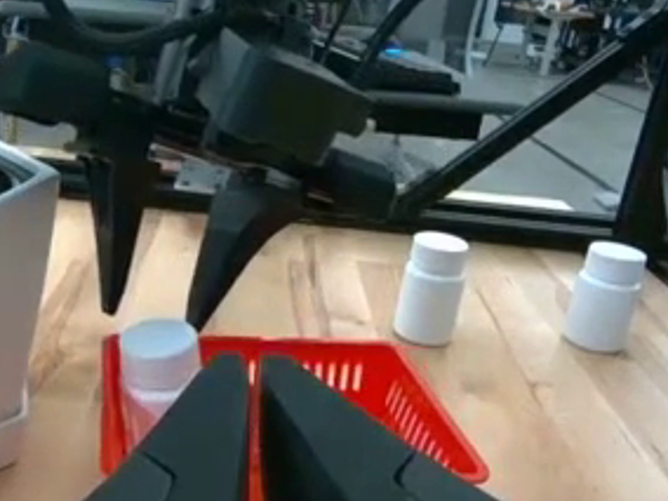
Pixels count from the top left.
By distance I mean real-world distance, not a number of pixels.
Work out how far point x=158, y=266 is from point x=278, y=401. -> I'd say 0.551 meters.
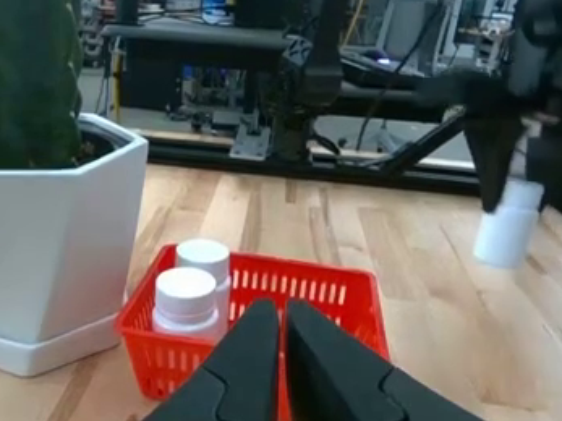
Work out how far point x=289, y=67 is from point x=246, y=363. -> I'd say 0.661 meters.
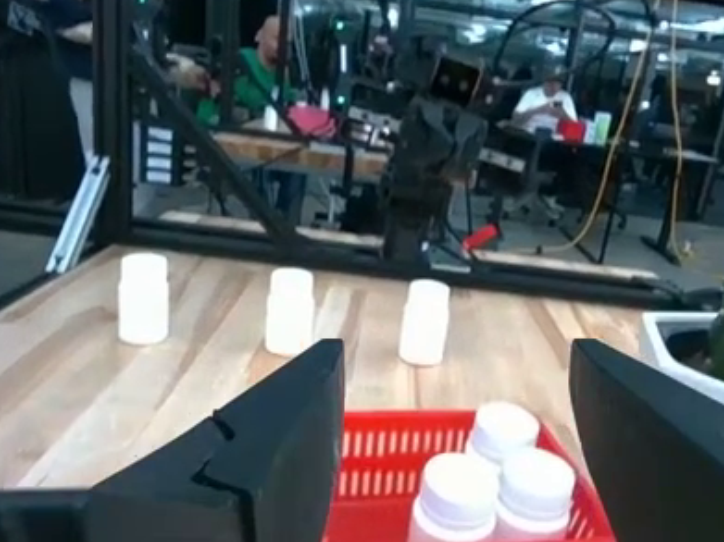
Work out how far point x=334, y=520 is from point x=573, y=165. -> I'd say 3.716 meters.
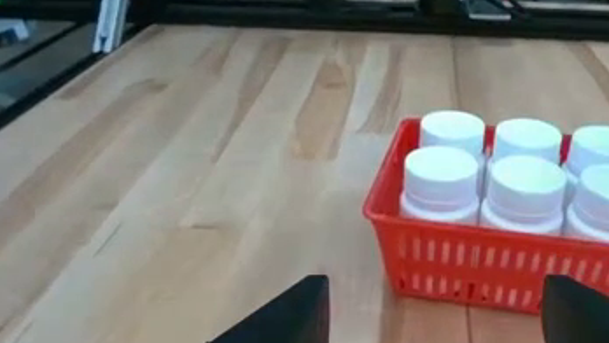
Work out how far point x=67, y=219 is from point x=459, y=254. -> I'd say 0.248 meters.
